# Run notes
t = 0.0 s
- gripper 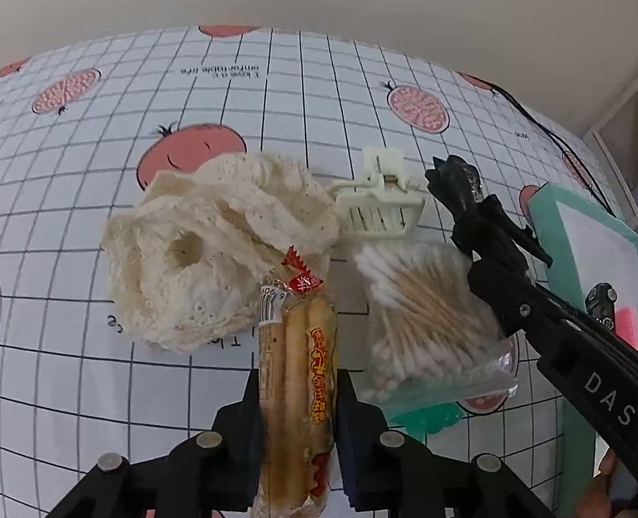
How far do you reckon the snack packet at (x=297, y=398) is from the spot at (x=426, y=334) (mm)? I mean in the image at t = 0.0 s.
66 mm
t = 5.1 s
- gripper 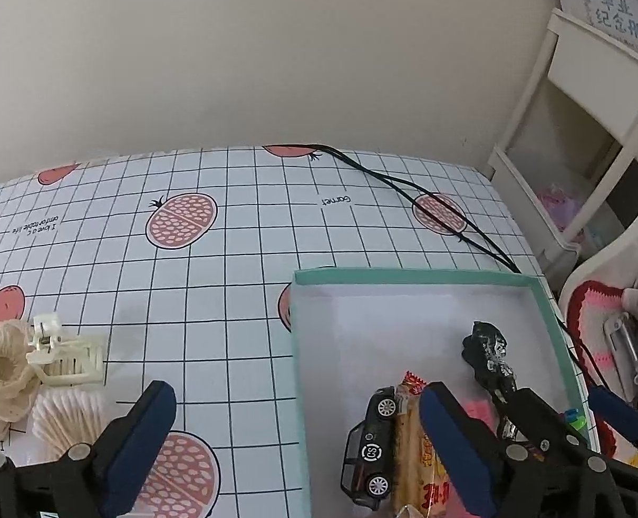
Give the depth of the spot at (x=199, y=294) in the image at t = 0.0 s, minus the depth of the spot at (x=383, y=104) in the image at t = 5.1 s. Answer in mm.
-290 mm
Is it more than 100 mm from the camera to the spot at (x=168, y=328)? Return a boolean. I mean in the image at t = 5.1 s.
True
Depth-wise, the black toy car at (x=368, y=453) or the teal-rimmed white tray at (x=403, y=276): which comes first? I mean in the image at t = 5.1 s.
The black toy car
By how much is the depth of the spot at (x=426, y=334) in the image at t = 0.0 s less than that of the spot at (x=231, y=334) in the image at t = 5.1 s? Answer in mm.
81 mm
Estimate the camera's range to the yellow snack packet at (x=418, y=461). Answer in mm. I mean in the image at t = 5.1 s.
146 mm
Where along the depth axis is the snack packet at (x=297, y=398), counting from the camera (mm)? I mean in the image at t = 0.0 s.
90 mm
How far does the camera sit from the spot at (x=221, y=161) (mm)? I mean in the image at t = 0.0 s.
152 mm
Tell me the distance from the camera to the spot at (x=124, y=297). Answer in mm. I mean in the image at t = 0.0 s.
128 mm
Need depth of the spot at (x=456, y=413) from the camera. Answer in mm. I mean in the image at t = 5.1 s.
85 mm
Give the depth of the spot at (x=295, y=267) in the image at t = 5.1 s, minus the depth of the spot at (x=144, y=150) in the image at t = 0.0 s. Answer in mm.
72 mm
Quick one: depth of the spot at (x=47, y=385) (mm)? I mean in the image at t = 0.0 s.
110 mm
